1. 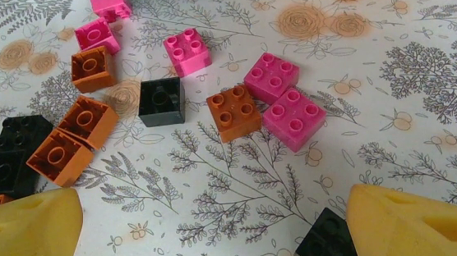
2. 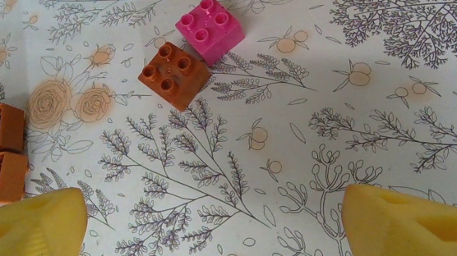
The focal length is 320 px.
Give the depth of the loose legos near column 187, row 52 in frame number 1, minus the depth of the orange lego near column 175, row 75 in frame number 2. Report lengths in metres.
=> 0.074 metres
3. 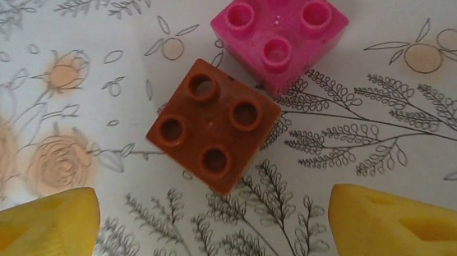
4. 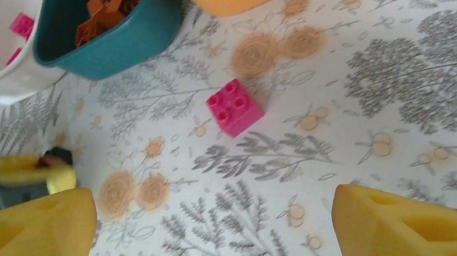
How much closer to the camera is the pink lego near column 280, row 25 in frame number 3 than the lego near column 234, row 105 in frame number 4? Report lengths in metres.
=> 0.134 metres
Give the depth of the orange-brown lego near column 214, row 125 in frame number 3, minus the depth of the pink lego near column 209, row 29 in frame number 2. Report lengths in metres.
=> -0.106 metres
